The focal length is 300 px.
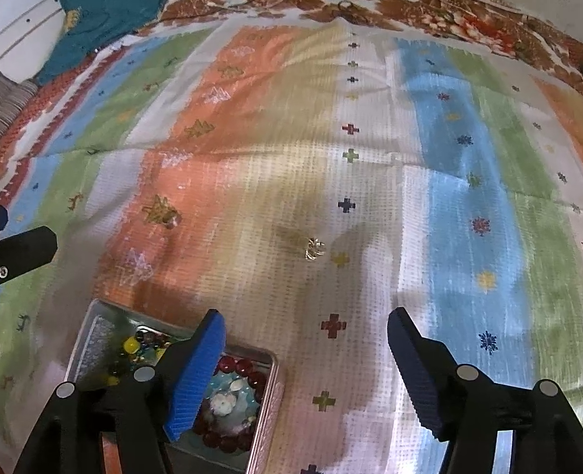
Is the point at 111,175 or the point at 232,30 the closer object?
the point at 111,175

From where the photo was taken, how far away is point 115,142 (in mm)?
349

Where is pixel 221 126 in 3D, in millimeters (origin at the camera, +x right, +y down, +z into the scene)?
(-89, -138, 349)

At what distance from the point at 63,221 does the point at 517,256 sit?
20.44 inches

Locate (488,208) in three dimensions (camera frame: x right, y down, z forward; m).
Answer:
(0.208, -0.032, 0.265)

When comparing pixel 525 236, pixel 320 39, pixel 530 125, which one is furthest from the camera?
pixel 320 39

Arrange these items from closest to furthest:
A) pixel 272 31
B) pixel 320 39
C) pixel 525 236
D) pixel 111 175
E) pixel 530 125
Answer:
pixel 525 236, pixel 111 175, pixel 530 125, pixel 320 39, pixel 272 31

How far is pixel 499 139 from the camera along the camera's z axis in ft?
1.06

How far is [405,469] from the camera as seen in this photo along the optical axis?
0.16m

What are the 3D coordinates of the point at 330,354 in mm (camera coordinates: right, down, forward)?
(29, 88, 208)

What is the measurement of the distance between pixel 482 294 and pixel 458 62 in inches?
18.12

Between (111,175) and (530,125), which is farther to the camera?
(530,125)

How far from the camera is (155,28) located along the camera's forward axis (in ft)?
1.93

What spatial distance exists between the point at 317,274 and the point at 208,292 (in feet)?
0.31

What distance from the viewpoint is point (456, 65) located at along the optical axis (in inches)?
16.64

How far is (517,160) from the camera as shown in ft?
0.99

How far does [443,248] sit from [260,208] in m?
0.18

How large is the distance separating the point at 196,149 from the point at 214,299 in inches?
7.07

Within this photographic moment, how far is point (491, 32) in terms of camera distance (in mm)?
494

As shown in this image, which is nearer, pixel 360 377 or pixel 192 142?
pixel 360 377

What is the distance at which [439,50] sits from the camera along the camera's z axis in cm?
45.0

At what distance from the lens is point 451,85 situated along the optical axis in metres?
0.38

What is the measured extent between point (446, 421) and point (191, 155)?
32.5 cm
